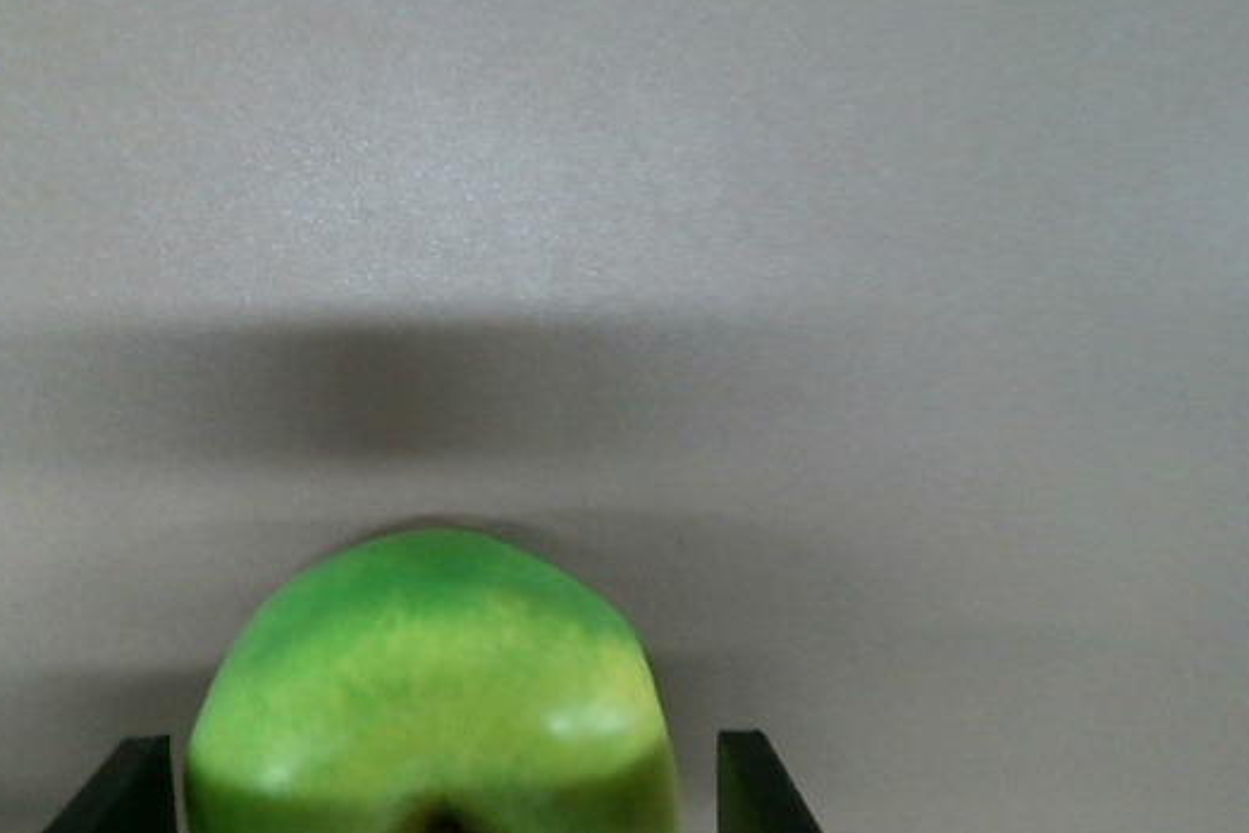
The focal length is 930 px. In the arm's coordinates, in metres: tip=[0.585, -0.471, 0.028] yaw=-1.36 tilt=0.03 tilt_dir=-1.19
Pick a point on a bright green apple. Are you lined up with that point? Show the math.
Bright green apple: pixel (433, 779)
Going straight down, the gripper lands at: (446, 750)
Offset right in the image ≈ -0.001 m
Offset up in the image ≈ 0.010 m (as if seen from straight overhead; perspective puts the point's pixel below the landing spot)
Image right, in the arm's axes = (cos(yaw), sin(yaw)) = (cos(-1.36), sin(-1.36)) = (0.209, -0.978)
Image up, in the arm's axes = (-sin(yaw), cos(yaw)) = (0.978, 0.209)
Move = offset right * image right + offset up * image up = -0.001 * (0.209, -0.978) + 0.010 * (0.978, 0.209) = (0.010, 0.003) m
Target = tip + move = (0.585, -0.471) + (0.010, 0.003) = (0.595, -0.468) m
Distance to move = sqrt(0.010^2 + 0.003^2) = 0.010 m
Lined up (within 0.02 m)? 0.010 < 0.02, so yes
